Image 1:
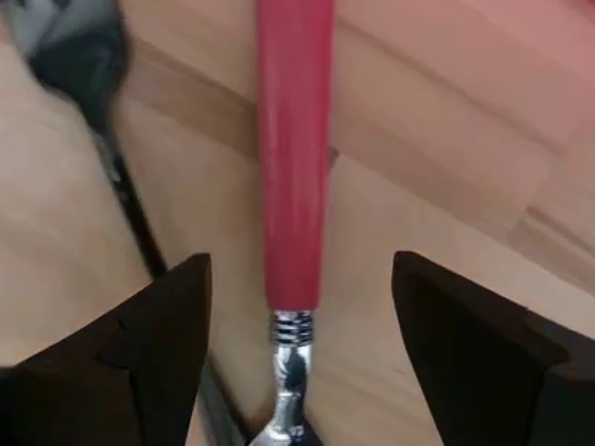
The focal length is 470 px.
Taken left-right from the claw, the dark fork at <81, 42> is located 5.3 cm left.
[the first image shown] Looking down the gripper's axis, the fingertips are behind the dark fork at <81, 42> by 1.6 cm.
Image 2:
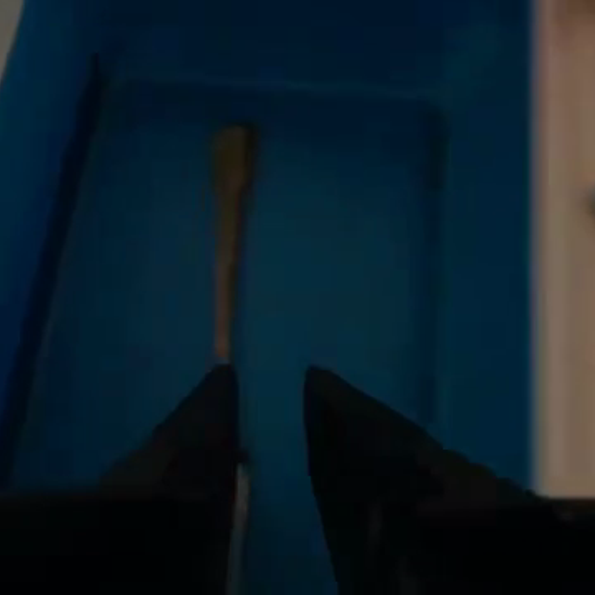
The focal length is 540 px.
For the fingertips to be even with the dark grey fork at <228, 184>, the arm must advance 14.4 cm.
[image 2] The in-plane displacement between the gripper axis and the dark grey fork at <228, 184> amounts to 1.3 cm left and 2.4 cm up.
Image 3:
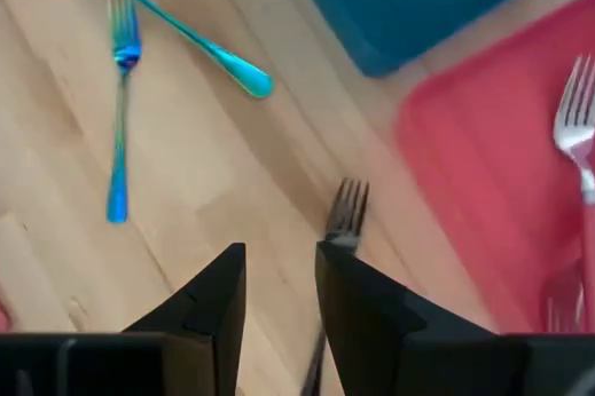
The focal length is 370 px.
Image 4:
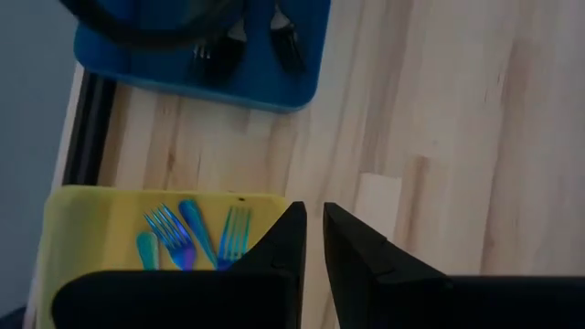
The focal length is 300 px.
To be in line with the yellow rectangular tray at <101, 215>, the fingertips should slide 19.1 cm left.
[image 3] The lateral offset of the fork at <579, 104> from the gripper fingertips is 21.8 cm right.
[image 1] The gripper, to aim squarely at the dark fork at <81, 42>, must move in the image up.
